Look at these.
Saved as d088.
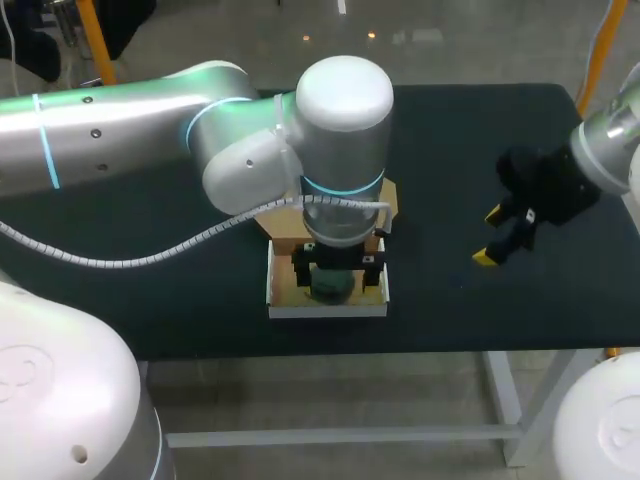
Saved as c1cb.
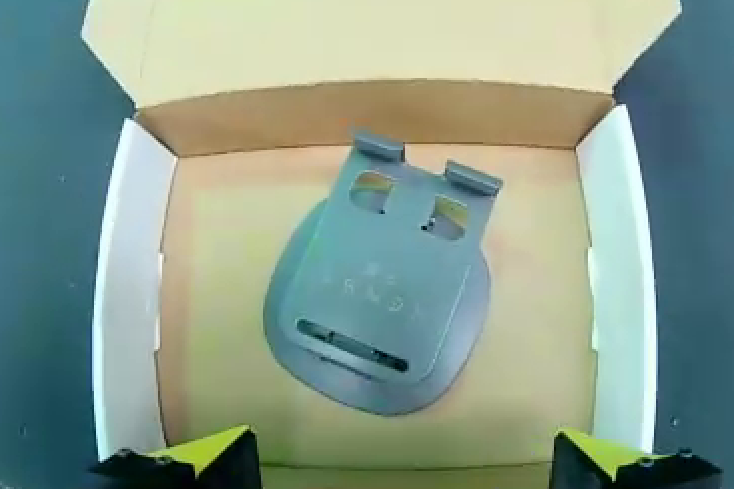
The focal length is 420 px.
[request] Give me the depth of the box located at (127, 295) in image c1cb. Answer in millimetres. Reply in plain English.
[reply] Depth: 143mm.
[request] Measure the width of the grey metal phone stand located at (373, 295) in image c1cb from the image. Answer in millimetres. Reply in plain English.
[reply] I'd estimate 82mm.
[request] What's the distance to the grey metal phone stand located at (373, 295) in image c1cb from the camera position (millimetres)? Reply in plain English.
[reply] 145mm from the camera.
